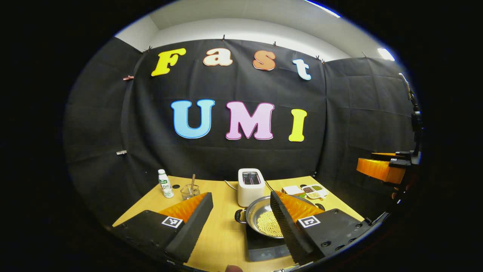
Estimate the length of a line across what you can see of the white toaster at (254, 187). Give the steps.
True size: about 12.2 cm
Opposite edges: (237, 187), (265, 187)
Size in the image = 265 - 237 = 28 px
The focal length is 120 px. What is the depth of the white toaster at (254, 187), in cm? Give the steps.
Distance from the camera = focal length * true size / size in the image = 120 * 12.2 / 28 = 52.3 cm
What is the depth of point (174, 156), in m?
0.860
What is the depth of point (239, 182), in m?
0.530
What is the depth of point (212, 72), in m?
0.806
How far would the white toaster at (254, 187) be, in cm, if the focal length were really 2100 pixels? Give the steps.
Distance from the camera = focal length * true size / size in the image = 2100 * 12.2 / 28 = 915.0 cm
